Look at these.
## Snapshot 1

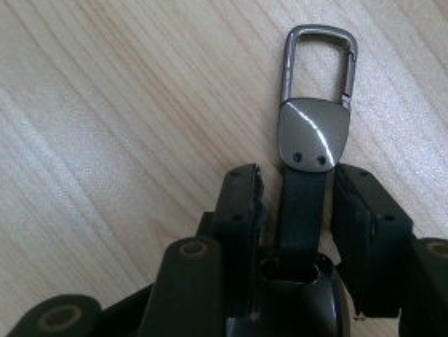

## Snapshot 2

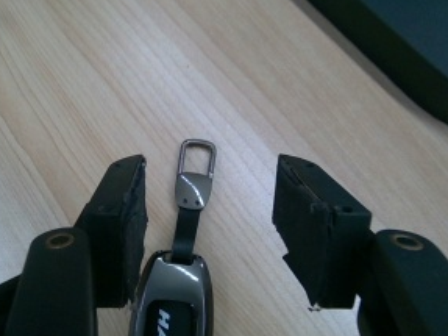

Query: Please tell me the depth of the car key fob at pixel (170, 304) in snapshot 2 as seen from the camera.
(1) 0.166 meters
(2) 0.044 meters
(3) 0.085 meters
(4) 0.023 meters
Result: 1
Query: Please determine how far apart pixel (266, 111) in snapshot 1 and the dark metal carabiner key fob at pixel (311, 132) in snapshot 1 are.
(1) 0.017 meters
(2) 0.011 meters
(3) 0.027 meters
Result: 3
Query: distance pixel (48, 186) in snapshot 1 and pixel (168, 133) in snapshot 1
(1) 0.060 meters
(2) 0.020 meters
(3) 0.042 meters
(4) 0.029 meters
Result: 3
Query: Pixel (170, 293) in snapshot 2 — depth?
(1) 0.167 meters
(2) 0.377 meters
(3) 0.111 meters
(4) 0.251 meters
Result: 1
